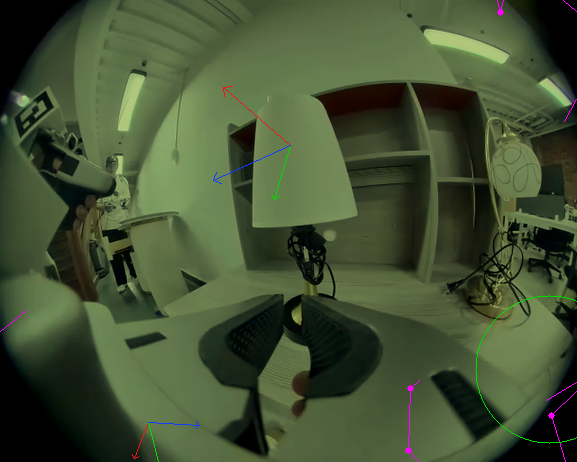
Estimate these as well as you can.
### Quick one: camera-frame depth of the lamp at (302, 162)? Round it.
0.14 metres

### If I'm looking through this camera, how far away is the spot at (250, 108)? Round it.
0.55 metres

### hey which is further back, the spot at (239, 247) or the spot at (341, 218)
The spot at (239, 247)

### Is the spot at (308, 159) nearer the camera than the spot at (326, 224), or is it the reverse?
The spot at (308, 159)

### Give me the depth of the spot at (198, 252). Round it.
1.05 metres

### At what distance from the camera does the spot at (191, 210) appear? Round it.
0.97 metres

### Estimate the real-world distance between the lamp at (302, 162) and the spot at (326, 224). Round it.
0.39 metres

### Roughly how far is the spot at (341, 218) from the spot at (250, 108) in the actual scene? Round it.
0.78 metres

